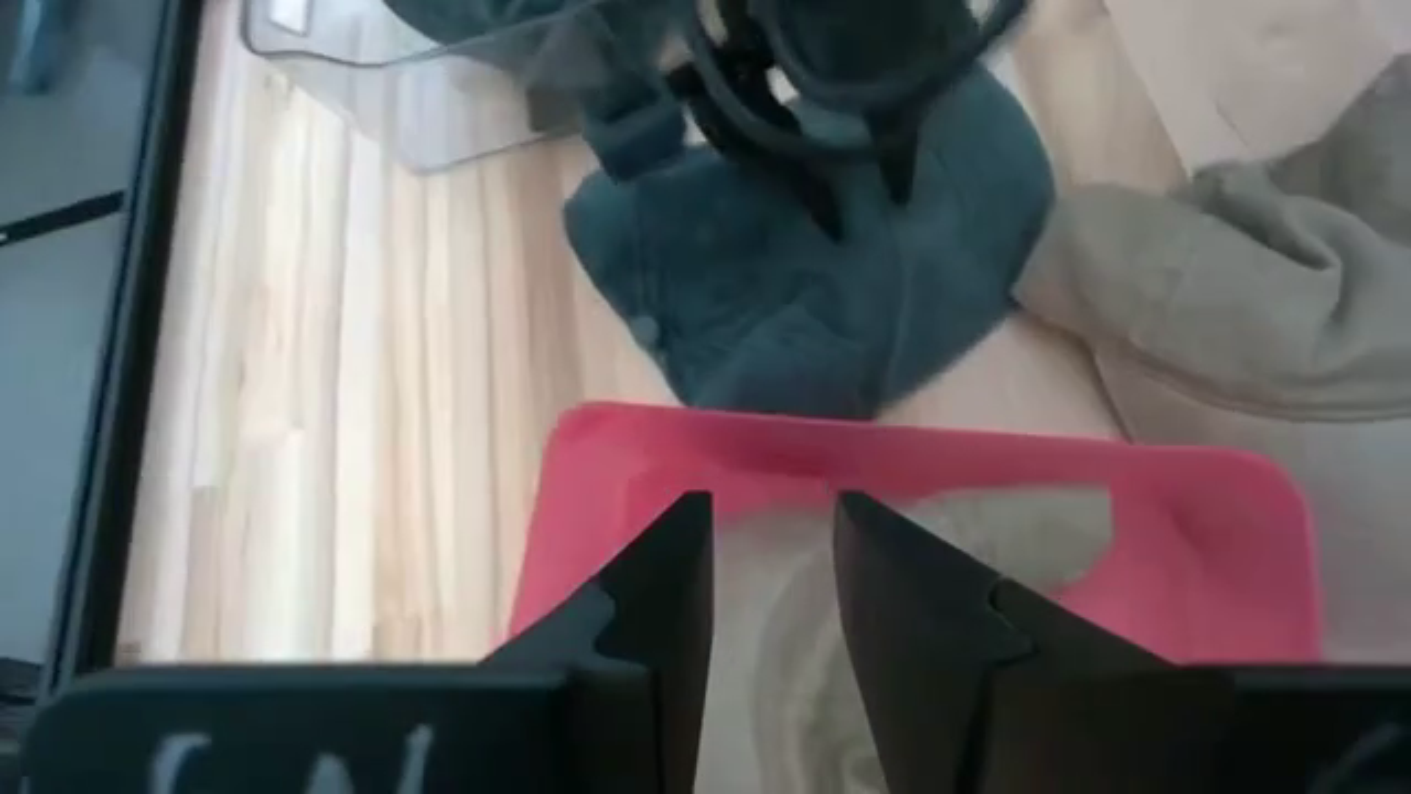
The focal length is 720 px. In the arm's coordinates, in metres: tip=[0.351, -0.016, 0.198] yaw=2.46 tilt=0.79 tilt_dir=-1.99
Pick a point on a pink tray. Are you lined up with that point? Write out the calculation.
Pink tray: pixel (1202, 583)
Spot straight below the gripper: (864, 643)
Offset right in the picture ≈ 0.123 m
Offset up in the picture ≈ 0.016 m
Picture right, in the arm's axes = (cos(yaw), sin(yaw)) = (cos(2.46), sin(2.46)) = (-0.777, 0.630)
Picture up, in the arm's axes = (-sin(yaw), cos(yaw)) = (-0.630, -0.777)
Move = offset right * picture right + offset up * picture up = 0.123 * (-0.777, 0.630) + 0.016 * (-0.630, -0.777) = (-0.106, 0.065) m
Target = tip + move = (0.351, -0.016) + (-0.106, 0.065) = (0.245, 0.049) m
Distance to move = sqrt((-0.106)^2 + 0.065^2) = 0.124 m
Lined up (within 0.02 m)? 0.124 >= 0.02, so no
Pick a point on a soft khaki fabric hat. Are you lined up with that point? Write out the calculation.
Soft khaki fabric hat: pixel (1226, 285)
Spot straight below the gripper: (864, 643)
Offset right in the picture ≈ 0.136 m
Offset up in the picture ≈ 0.108 m
Picture right, in the arm's axes = (cos(yaw), sin(yaw)) = (cos(2.46), sin(2.46)) = (-0.777, 0.630)
Picture up, in the arm's axes = (-sin(yaw), cos(yaw)) = (-0.630, -0.777)
Move = offset right * picture right + offset up * picture up = 0.136 * (-0.777, 0.630) + 0.108 * (-0.630, -0.777) = (-0.174, 0.002) m
Target = tip + move = (0.351, -0.016) + (-0.174, 0.002) = (0.177, -0.014) m
Distance to move = sqrt((-0.174)^2 + 0.002^2) = 0.174 m
Lined up (within 0.02 m)? 0.174 >= 0.02, so no
